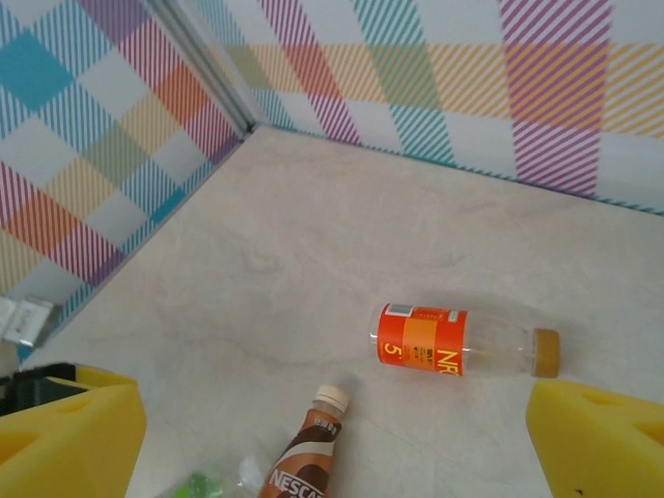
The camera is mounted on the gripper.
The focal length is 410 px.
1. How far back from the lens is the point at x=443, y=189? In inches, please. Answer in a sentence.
In this image, the depth of the point at x=443, y=189 is roughly 20.7 inches.
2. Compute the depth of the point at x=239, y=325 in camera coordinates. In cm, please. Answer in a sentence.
The distance between the lens and the point at x=239, y=325 is 53.5 centimeters.
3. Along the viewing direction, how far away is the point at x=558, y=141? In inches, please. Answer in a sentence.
Relative to the camera, the point at x=558, y=141 sits at a depth of 16.5 inches.
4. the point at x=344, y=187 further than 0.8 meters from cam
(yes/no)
No
